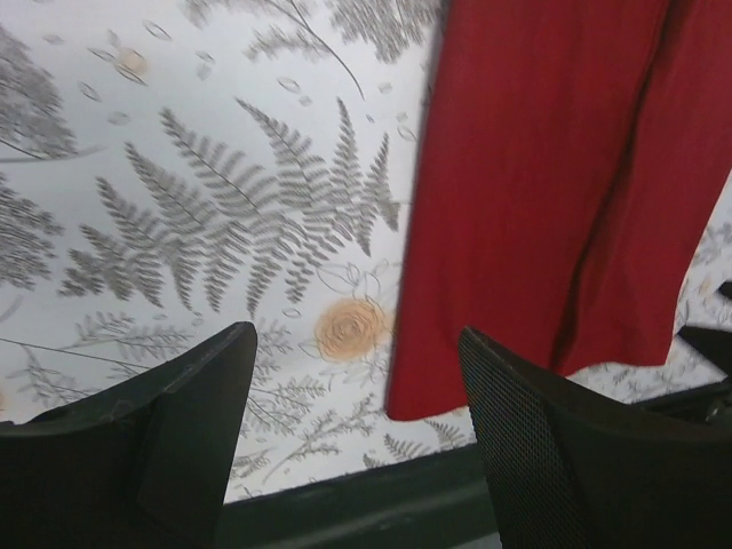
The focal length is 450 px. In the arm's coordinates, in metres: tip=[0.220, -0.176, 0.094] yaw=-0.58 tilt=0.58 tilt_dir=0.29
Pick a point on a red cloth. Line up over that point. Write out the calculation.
Red cloth: pixel (578, 148)
Going straight down, the gripper lands at: (289, 249)
Offset right in the picture ~ 0.165 m
Offset up in the picture ~ 0.041 m
Picture right, in the arm's axes = (cos(yaw), sin(yaw)) = (cos(-0.58), sin(-0.58)) = (0.836, -0.548)
Picture up, in the arm's axes = (-sin(yaw), cos(yaw)) = (0.548, 0.836)
Move = offset right * picture right + offset up * picture up = 0.165 * (0.836, -0.548) + 0.041 * (0.548, 0.836) = (0.160, -0.056) m
Goal = tip + move = (0.220, -0.176) + (0.160, -0.056) = (0.380, -0.232) m
Distance to move = sqrt(0.160**2 + (-0.056)**2) = 0.170 m
Lined up before moving (within 0.02 m)? 0.170 >= 0.02, so no
